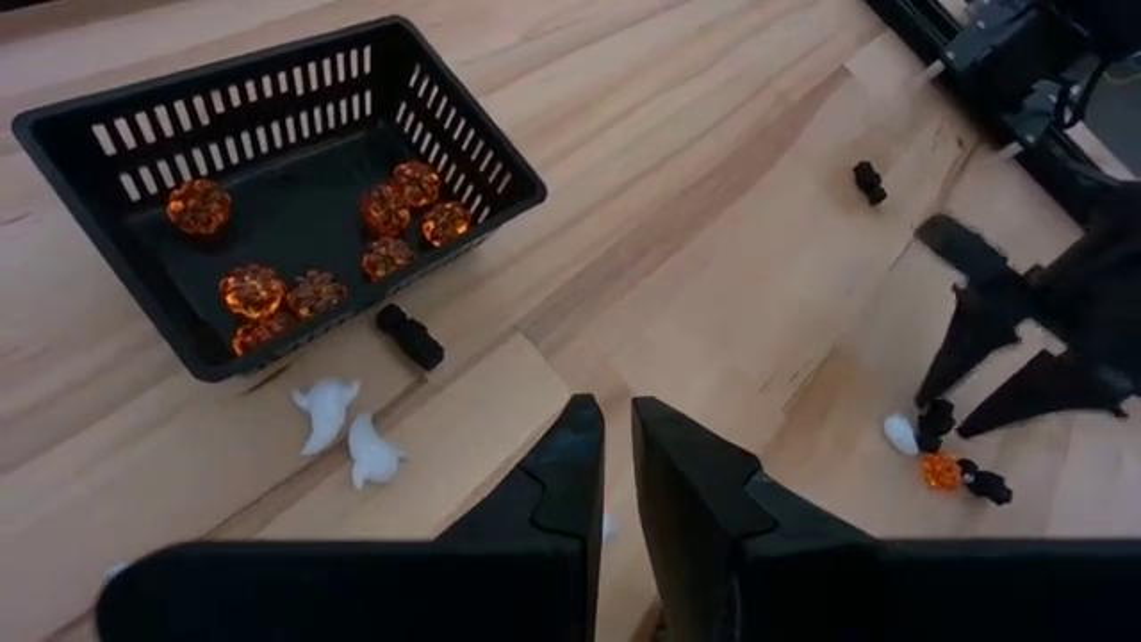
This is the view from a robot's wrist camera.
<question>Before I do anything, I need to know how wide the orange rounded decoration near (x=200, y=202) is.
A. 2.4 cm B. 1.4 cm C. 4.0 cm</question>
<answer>A.</answer>
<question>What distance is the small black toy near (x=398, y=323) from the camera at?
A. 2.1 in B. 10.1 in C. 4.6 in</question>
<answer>B.</answer>
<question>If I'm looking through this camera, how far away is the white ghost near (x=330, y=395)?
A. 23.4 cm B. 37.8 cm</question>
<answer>A.</answer>
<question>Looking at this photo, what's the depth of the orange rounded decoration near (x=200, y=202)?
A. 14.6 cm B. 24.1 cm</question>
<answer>B.</answer>
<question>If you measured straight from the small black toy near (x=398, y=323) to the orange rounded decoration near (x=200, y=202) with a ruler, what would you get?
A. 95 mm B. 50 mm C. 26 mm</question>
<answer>A.</answer>
